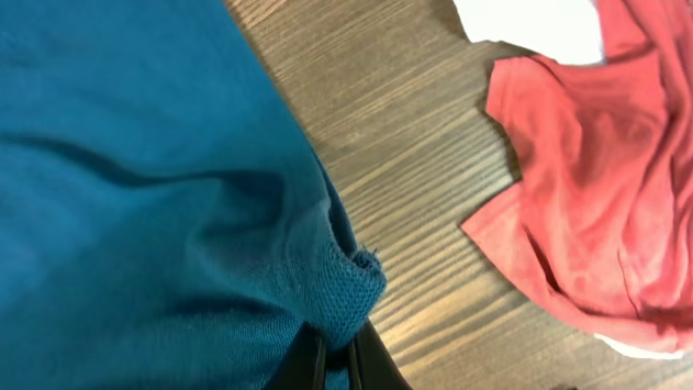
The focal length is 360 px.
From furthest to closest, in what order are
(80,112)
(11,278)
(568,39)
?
(11,278)
(80,112)
(568,39)

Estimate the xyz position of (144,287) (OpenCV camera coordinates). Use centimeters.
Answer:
(-14.6, 6.7, 25.4)

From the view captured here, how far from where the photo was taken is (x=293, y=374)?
0.060m

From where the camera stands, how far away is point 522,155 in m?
0.234

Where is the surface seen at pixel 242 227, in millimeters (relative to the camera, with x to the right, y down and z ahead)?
(-70, 22, 237)

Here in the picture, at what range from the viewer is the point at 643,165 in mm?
218

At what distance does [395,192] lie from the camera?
0.807 feet

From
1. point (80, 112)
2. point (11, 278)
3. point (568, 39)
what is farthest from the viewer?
point (11, 278)

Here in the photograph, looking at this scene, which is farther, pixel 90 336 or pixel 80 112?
pixel 90 336

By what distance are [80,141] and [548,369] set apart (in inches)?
14.69

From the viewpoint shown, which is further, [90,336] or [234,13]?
[90,336]

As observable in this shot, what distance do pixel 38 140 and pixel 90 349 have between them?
0.515 ft

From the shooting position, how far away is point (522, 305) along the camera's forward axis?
262mm

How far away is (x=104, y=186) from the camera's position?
23.6cm

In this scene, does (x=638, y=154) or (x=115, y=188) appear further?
(x=115, y=188)

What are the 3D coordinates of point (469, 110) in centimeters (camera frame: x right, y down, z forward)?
(8.2, -5.6, 23.6)

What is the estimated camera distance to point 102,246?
0.248 m

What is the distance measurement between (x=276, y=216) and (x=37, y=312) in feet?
0.650

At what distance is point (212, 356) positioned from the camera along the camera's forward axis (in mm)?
252

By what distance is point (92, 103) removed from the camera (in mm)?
227

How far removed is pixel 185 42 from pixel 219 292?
0.541 ft

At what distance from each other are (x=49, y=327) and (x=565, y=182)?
14.92 inches

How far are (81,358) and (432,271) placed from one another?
0.271m
